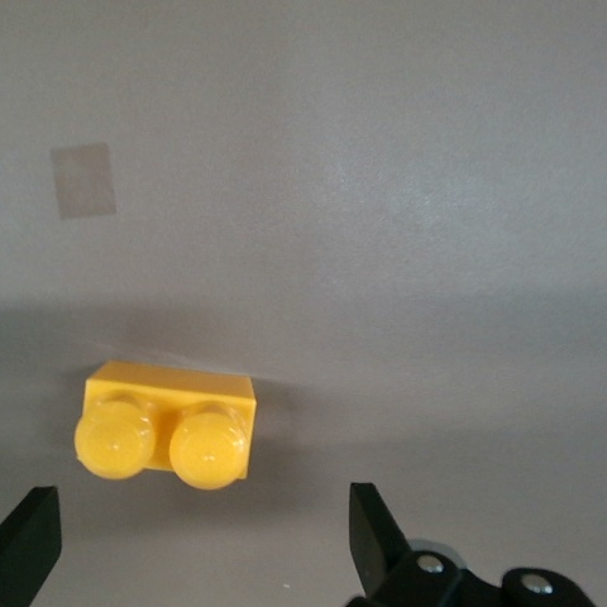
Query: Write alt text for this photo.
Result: A yellow toy brick on a grey surface, near a black gripper.
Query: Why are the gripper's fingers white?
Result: They aren't white; the gripper's fingers are black.
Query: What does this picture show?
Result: A yellow toy building block with two round studs sits on a plain grey surface, with the black fingers of a gripper at the bottom edge.
